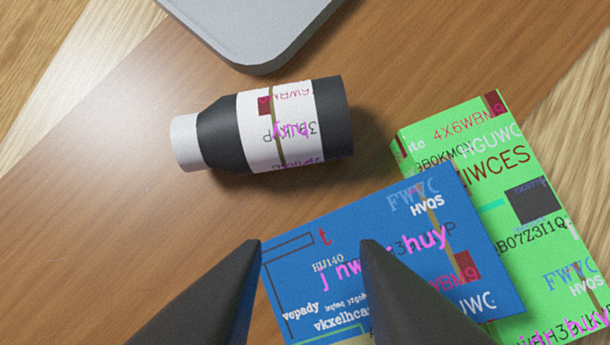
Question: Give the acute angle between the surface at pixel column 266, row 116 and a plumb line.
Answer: 89°

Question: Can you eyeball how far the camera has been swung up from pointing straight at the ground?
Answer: 11°

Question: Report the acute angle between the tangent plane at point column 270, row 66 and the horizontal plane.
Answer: 90°

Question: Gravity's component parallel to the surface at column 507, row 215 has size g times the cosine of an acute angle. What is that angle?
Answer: 90°

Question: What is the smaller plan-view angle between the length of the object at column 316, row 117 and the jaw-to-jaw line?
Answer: 9°

